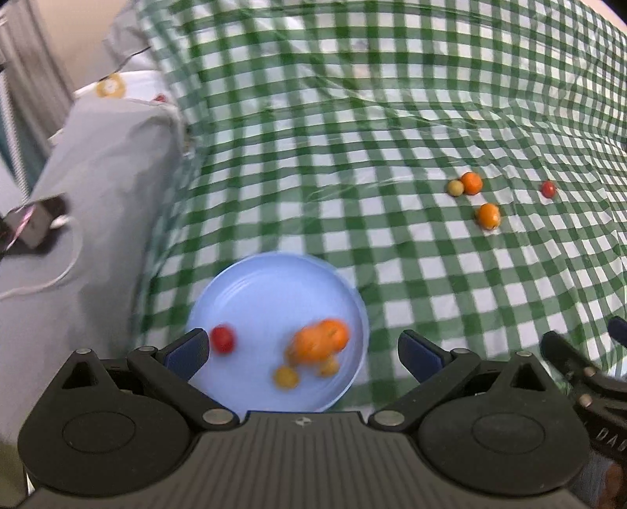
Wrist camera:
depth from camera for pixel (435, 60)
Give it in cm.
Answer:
Maybe 46.3 cm.
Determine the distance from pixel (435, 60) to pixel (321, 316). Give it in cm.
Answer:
Estimated: 56.9 cm.
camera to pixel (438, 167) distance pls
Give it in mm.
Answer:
It's 444 mm away.
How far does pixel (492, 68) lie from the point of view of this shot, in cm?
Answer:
It's about 45.0 cm away.
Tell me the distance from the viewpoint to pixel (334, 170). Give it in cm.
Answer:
It's roughly 45.4 cm from the lens.
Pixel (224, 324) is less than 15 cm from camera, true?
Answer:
No
